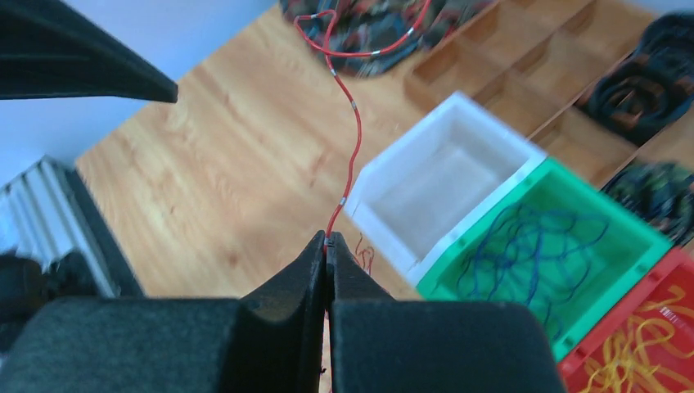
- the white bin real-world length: 18.9 centimetres
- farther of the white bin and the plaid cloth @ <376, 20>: the plaid cloth
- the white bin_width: 11.9 centimetres
